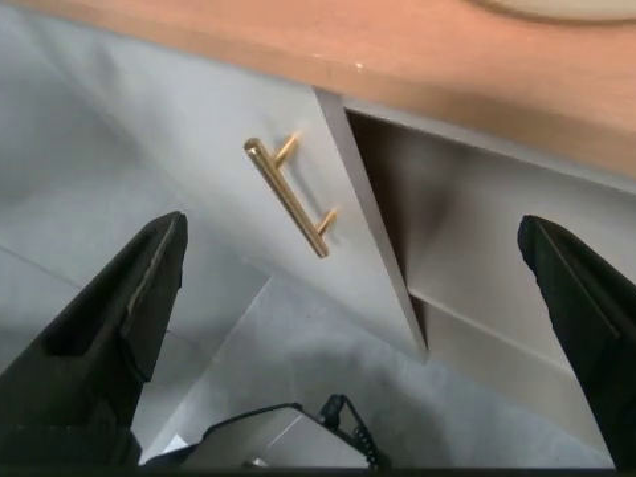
point x=56, y=290 distance to camera (cm): 63.2
point x=76, y=106 z distance from camera (cm): 55.7
distance camera to point x=400, y=82 (cm): 17.7
point x=300, y=367 distance from viewpoint (cm): 92.1
Distance (point x=300, y=367, point x=76, y=106) (cm): 63.1
point x=69, y=80 depth value (cm): 51.8
